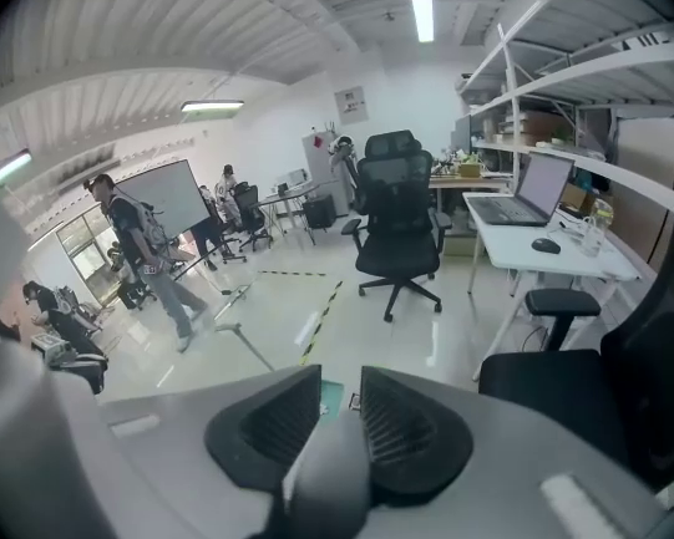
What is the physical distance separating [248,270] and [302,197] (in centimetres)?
226.2

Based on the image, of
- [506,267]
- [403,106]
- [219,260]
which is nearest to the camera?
[506,267]

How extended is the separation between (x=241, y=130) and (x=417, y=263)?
16.270 feet

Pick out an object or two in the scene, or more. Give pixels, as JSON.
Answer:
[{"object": "handle", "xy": [325, 473]}]

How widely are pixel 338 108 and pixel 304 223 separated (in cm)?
219.4

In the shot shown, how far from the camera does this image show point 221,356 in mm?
1328

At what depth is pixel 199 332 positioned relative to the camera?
1.63m

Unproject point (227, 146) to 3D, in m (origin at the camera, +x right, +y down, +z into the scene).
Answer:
(-2.773, -3.137, 3.928)

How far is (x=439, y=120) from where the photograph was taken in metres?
2.29

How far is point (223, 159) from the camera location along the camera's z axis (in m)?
4.17

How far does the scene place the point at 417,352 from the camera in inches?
40.17

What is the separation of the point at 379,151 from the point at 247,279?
2079 millimetres

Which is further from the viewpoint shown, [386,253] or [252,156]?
[252,156]

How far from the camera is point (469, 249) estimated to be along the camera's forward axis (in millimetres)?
1619

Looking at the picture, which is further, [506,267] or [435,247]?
[435,247]

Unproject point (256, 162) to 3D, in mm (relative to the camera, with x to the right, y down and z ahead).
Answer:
(-1890, -2509, 3900)

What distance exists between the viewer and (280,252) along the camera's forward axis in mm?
2790

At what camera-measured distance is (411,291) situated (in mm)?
1463
